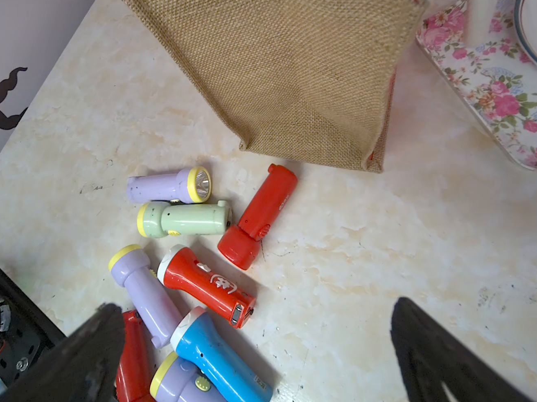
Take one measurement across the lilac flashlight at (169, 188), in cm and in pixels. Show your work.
True size ≈ 12.2 cm
Opposite edges: (128, 195), (211, 182)
Size in the image = √((211 - 128)² + (195 - 182)²) = 84 px
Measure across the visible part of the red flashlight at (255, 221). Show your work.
True size ≈ 12.1 cm
Opposite edges: (230, 260), (290, 170)
Size in the image = √((290 - 230)² + (260 - 170)²) = 108 px
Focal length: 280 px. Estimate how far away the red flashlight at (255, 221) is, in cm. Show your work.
Distance from the camera = focal length × true size / size in the image = 280 × 12.1 / 108 = 31.4 cm
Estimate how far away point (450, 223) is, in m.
0.296
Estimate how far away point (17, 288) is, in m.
0.444
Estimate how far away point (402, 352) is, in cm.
9.1
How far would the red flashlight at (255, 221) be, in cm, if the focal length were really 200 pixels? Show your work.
Distance from the camera = focal length × true size / size in the image = 200 × 12.1 / 108 = 22.4 cm
